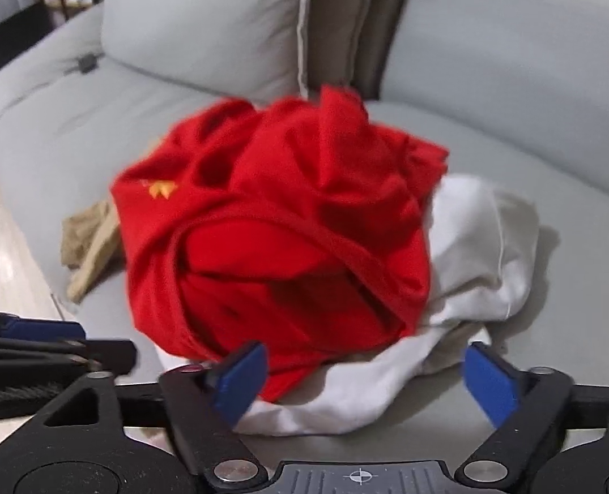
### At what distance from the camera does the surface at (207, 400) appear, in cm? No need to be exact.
Around 8 cm.

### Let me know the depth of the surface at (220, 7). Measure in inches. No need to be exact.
26 in.

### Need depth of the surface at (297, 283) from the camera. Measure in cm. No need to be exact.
The surface at (297, 283) sits about 28 cm away.

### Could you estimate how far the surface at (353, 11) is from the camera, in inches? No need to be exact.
Around 26 in.

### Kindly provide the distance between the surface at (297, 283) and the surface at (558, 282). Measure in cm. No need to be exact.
About 32 cm apart.

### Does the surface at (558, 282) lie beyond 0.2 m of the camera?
yes

